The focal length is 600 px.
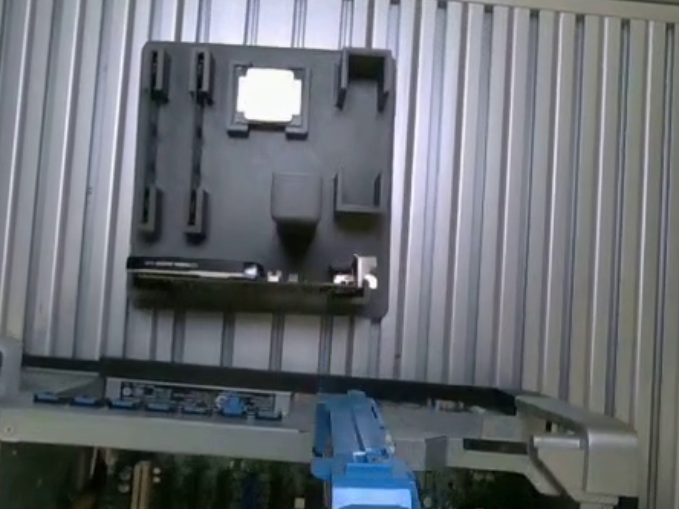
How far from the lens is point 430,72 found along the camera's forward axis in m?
0.51

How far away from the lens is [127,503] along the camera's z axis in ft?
1.43

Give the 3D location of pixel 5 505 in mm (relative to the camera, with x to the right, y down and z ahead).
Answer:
(-180, 135, 308)

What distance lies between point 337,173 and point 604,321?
9.94 inches

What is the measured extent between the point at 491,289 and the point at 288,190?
223 mm

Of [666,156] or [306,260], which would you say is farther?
[666,156]

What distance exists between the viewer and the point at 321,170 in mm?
488

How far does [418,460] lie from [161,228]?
27.3cm

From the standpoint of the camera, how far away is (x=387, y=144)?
0.50 m

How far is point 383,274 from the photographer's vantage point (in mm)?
486

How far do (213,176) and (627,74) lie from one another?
1.188ft

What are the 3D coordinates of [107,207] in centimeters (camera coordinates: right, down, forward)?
(-18.5, -3.8, 47.9)

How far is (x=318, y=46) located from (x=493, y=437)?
341mm

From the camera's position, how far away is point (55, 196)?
47.5cm

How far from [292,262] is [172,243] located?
3.76 inches

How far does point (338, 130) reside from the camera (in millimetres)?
493

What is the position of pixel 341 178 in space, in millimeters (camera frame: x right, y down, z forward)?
(2, -58, 465)

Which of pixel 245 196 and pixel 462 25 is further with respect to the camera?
pixel 462 25

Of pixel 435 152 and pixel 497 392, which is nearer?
pixel 497 392

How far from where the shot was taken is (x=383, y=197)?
454 mm

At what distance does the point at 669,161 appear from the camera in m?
0.52
